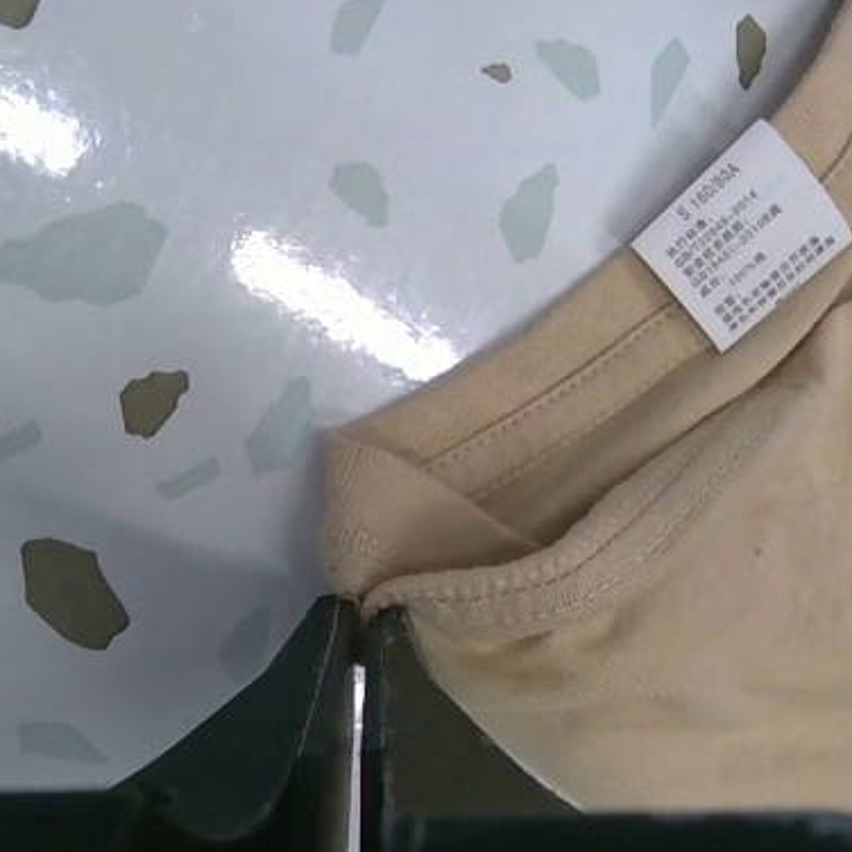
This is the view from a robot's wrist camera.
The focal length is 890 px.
How far does the camera sit from the white tag? Roughly is fine.
16 cm
I'm curious how wide the white tag is. Roughly is fine.
3 cm
Tell me how far into the scene the tan shirt sits, measured from the camera. Roughly is fine.
18 cm
